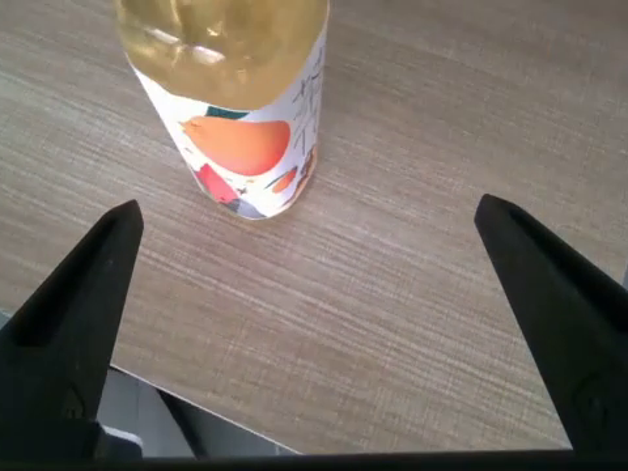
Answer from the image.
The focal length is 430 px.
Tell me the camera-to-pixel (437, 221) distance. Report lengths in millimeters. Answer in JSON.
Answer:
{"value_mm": 266}
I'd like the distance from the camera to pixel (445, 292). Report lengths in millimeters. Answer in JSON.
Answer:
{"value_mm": 256}
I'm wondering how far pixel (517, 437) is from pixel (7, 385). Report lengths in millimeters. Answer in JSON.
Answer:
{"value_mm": 252}
